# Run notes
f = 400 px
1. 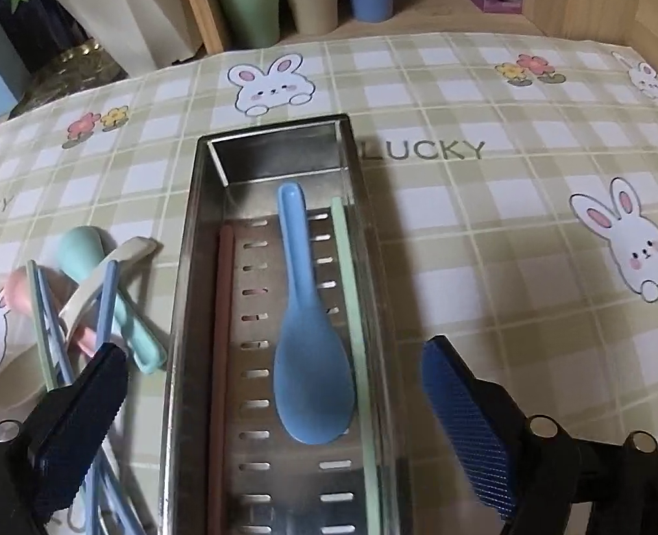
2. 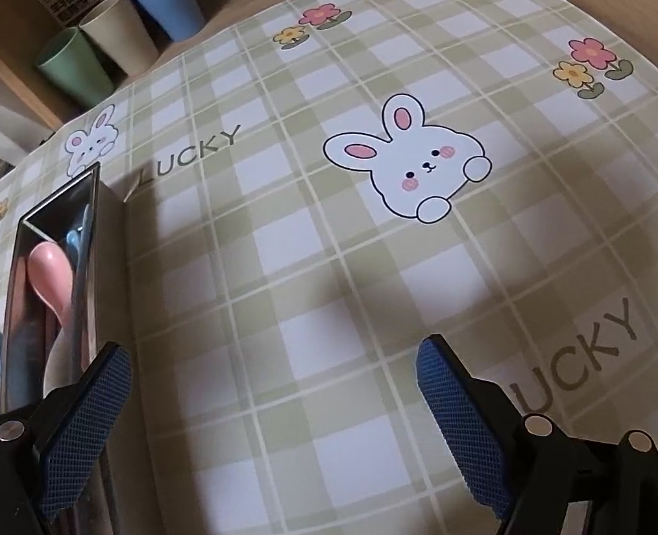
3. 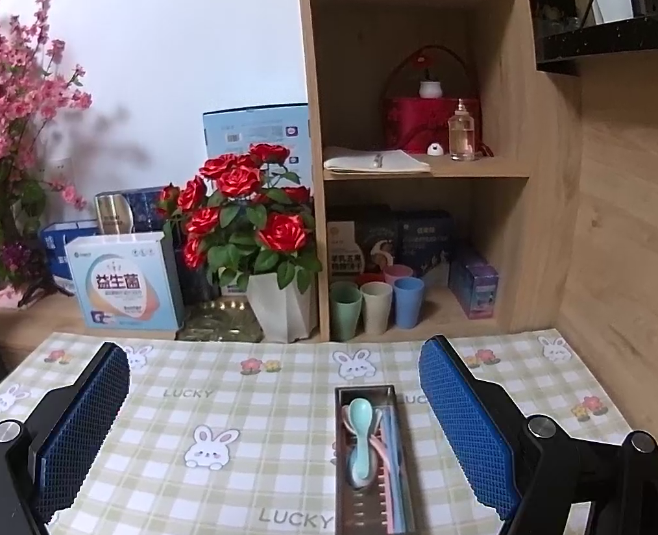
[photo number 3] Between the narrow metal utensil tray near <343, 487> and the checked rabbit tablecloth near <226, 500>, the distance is 16 centimetres.
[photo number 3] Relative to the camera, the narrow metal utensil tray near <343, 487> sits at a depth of 48 centimetres.
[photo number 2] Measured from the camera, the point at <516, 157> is 21 centimetres away.
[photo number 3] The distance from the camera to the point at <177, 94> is 98 centimetres.
